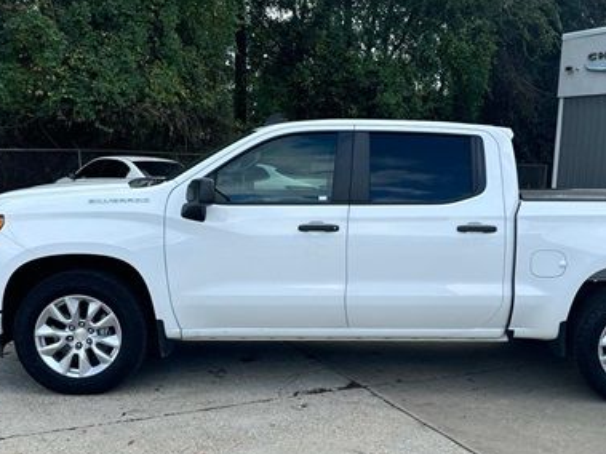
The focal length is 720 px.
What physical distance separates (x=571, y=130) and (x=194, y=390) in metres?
22.2

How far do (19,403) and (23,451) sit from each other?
2.80 feet

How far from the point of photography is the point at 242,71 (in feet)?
76.7

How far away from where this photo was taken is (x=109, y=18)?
17.1 m

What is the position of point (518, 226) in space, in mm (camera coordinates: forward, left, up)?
(4968, -1512, 6)

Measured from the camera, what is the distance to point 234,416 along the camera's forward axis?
475 cm

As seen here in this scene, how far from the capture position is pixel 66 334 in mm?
5102

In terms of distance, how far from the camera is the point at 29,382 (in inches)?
214

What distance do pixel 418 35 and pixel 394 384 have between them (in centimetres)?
1951

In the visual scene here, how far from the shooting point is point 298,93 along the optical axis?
23.1 meters

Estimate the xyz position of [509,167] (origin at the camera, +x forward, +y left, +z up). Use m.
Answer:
(5.16, -1.50, 0.43)

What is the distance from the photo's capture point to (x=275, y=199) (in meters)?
5.11

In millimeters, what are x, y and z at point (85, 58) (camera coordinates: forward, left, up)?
(16446, 4748, 3699)

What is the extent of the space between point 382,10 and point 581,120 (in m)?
7.72

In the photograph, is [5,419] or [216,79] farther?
[216,79]

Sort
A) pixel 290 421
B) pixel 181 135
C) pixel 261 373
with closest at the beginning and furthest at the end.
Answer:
pixel 290 421 → pixel 261 373 → pixel 181 135

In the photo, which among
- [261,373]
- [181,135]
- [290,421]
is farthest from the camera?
[181,135]

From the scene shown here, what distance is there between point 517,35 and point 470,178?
2183 centimetres

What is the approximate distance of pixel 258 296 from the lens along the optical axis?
16.6ft

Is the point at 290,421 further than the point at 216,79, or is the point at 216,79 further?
the point at 216,79

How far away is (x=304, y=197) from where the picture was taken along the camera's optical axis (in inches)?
202

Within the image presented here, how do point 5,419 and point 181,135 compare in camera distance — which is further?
point 181,135

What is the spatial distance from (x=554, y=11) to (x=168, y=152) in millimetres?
14611
